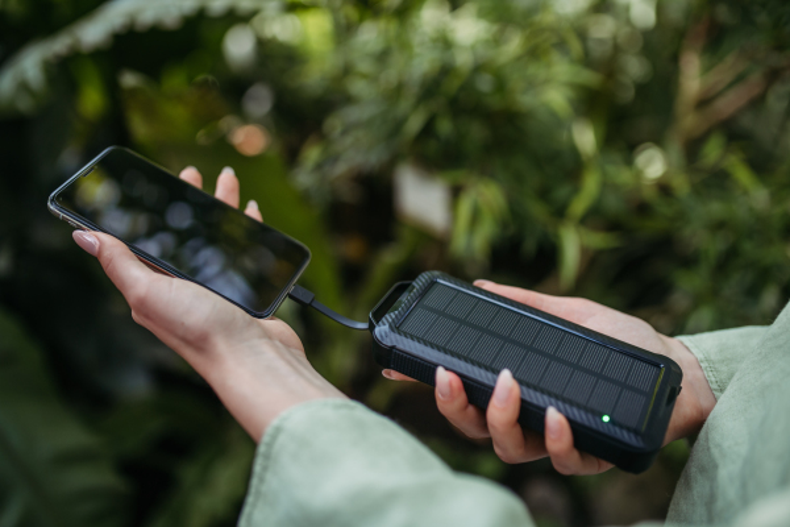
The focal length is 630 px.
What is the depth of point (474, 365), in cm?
30.0
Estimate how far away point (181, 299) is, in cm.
30.2
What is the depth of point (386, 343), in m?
0.311
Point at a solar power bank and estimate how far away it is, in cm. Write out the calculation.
Pixel: (536, 359)
Edges: (378, 306), (668, 419)
Size in pixels = √((668 − 378)² + (419 − 306)²) = 311 px
True size ≈ 15.0 cm
Depth = focal length × true size ÷ size in pixels = 630 × 15.0 ÷ 311 = 30.4 cm
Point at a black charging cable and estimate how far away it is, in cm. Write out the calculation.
Pixel: (323, 308)
Edges: (291, 290), (366, 328)
Size in pixels = √((366 − 291)² + (328 − 290)²) = 84 px
True size ≈ 4.7 cm
Depth = focal length × true size ÷ size in pixels = 630 × 4.7 ÷ 84 = 35.2 cm
